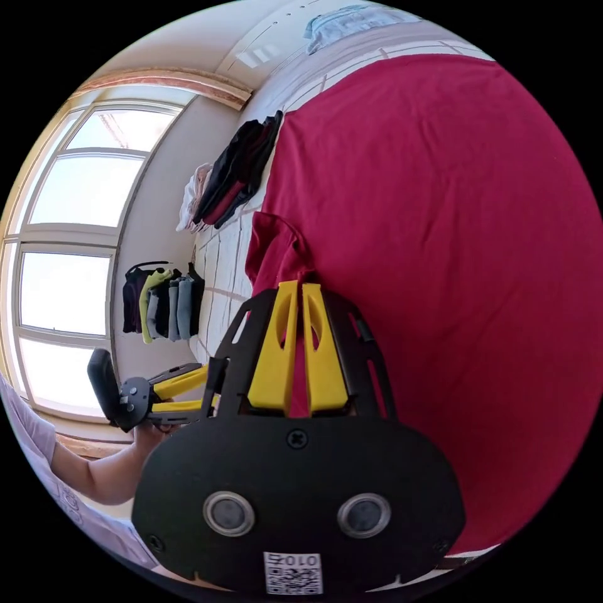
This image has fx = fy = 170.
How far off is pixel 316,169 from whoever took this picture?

Its depth is about 19.3 centimeters.

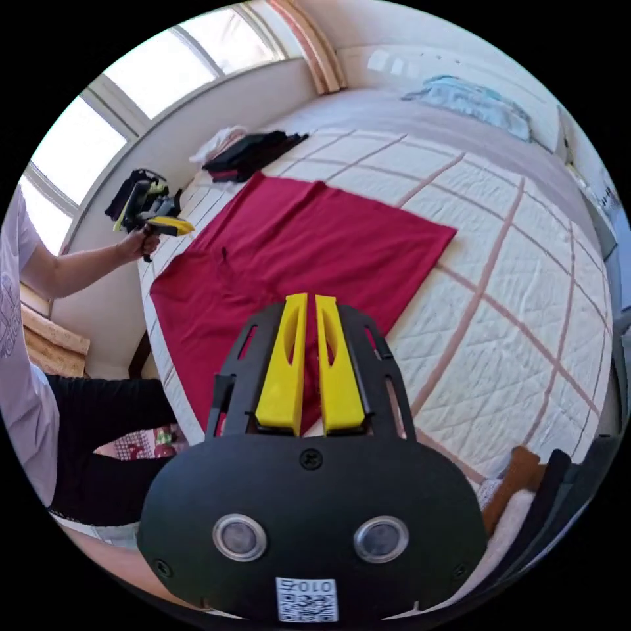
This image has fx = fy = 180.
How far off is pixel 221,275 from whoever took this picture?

Its depth is about 32.7 centimeters.

